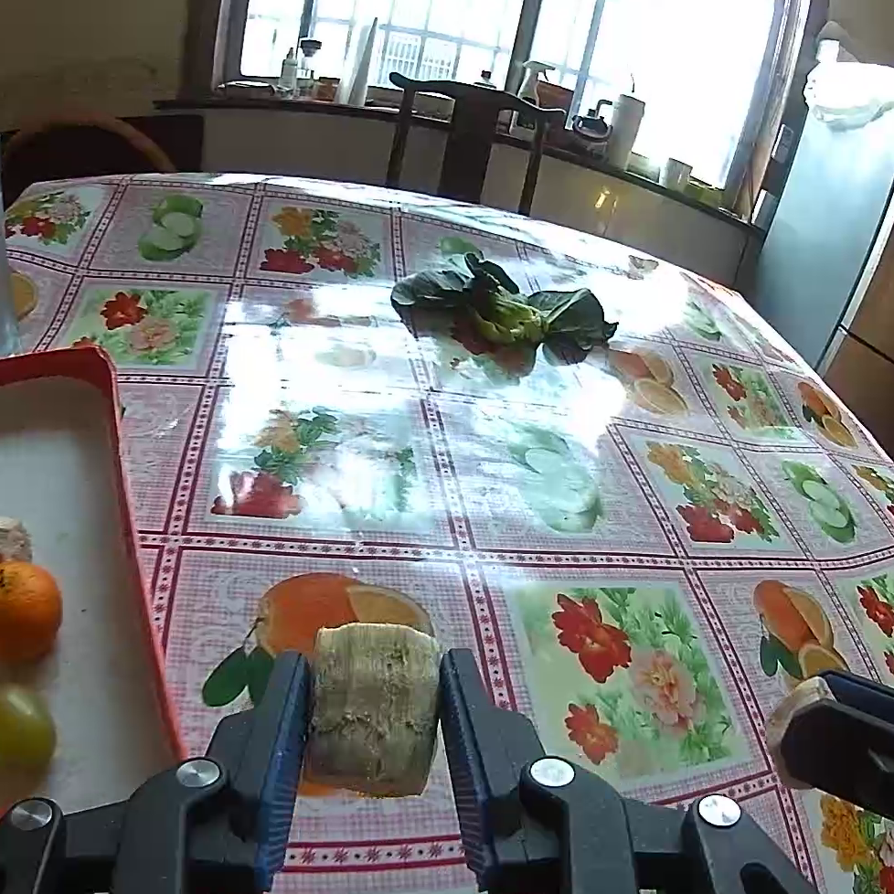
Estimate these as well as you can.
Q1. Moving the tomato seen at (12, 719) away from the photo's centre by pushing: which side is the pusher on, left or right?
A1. Right

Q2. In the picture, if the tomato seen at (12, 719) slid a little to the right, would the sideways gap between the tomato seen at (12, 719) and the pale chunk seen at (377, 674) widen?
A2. No

